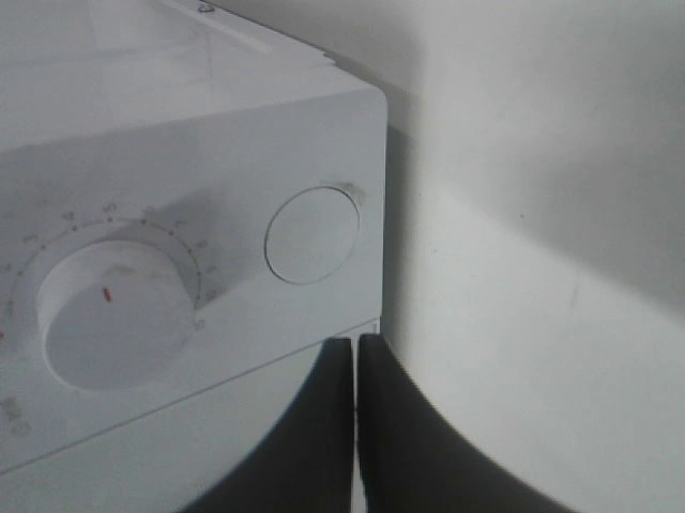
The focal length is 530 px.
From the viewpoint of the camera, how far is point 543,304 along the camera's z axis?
0.505 ft

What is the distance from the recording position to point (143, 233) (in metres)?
0.15

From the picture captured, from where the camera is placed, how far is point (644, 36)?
4.52 inches

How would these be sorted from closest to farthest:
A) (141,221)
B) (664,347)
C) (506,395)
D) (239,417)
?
(664,347), (141,221), (506,395), (239,417)

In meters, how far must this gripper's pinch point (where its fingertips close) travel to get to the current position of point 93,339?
0.07

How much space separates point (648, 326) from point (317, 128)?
102 mm

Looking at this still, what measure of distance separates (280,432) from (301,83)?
12.7cm

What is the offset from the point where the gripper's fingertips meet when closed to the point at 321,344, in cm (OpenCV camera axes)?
(-0.8, 1.0, 8.3)

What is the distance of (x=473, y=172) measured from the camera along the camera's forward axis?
170mm

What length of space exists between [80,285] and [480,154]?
11.8 cm

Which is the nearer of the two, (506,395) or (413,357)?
(506,395)

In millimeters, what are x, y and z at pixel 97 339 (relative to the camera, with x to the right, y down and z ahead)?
(-62, 26, 137)

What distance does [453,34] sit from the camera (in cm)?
16.7

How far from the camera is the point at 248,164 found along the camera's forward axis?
0.510 ft

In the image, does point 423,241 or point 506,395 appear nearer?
point 506,395

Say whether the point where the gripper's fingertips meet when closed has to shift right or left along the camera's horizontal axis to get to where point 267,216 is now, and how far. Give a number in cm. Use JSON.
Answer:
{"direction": "left", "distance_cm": 2.4}

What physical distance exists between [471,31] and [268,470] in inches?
5.42

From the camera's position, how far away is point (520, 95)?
5.81 inches

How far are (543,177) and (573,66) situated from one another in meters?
0.03

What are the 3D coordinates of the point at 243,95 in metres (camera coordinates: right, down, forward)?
(-0.030, -0.044, 0.165)

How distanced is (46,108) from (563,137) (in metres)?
0.14

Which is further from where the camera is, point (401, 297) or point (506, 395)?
point (401, 297)

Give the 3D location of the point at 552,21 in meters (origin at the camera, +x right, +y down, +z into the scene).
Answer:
(0.052, -0.054, 0.134)

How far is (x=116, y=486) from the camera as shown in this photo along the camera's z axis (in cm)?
18.5

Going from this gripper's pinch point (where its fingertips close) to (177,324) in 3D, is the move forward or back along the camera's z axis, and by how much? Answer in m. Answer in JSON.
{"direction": "forward", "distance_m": 0.025}

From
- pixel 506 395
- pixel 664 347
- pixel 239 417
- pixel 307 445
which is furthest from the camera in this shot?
pixel 239 417

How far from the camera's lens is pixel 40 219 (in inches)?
5.25
